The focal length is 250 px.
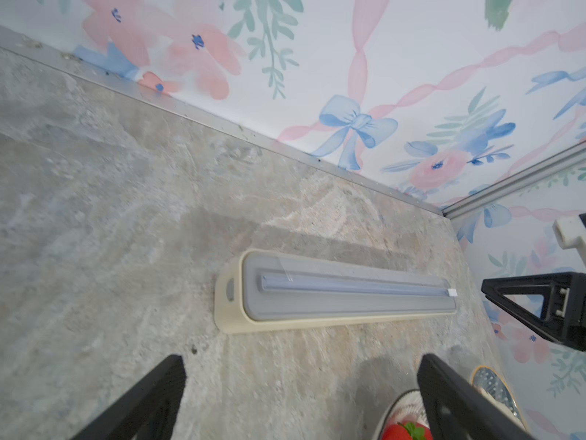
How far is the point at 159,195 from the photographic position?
0.23 m

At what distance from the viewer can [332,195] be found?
1.274ft

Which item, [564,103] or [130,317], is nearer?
[130,317]

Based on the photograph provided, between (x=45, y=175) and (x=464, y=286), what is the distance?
2.373 ft

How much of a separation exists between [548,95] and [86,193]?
2.099 ft

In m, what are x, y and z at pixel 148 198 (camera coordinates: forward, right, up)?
(0.222, -0.126, 0.017)

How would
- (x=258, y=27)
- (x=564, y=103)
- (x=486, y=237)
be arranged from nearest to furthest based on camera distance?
(x=258, y=27)
(x=564, y=103)
(x=486, y=237)

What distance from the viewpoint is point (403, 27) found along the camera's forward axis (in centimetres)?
27.1

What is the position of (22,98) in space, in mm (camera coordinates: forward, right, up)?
(197, -205, 87)

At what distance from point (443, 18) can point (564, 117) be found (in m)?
0.39

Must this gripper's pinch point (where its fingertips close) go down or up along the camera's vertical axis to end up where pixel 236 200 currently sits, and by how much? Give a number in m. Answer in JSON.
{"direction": "up", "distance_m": 0.072}

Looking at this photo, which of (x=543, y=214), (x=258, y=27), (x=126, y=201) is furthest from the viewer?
(x=543, y=214)

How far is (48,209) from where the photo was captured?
0.18 meters

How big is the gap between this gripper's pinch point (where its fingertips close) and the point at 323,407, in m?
0.19

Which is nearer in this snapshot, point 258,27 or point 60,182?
point 60,182

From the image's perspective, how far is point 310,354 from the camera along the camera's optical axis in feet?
0.84

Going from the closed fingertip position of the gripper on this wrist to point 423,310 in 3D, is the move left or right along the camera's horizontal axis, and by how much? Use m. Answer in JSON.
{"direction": "right", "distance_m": 0.165}

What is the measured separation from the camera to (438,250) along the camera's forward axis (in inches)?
21.84

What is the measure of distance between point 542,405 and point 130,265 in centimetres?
84.6

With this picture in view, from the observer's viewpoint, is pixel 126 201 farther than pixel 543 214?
No

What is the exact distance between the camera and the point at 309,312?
202mm

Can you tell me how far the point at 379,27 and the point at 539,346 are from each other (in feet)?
2.39

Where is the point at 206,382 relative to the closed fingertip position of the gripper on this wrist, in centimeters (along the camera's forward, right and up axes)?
(9.8, -7.1, -6.7)

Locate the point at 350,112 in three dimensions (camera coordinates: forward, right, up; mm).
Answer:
(362, 85, 148)

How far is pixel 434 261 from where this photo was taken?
521 mm

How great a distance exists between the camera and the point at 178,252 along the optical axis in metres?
0.22

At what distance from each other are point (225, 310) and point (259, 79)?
0.809 ft
